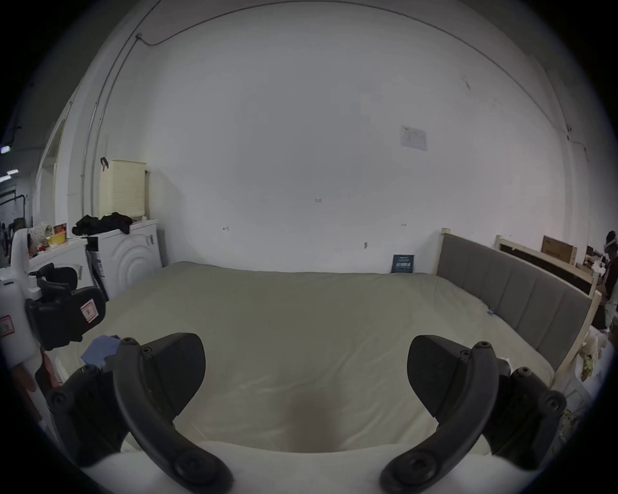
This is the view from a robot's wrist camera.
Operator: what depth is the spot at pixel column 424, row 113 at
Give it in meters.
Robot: Looks like 0.946m.
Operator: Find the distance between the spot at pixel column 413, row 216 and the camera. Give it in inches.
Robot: Looks like 45.2in.
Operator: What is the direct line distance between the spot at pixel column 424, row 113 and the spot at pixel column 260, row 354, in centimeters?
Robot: 173.0cm or so.
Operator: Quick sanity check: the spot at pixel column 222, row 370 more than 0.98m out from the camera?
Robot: no
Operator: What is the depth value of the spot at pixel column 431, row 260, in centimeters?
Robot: Depth: 121.4cm.
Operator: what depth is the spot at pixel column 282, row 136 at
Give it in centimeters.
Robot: 105.4cm or so.
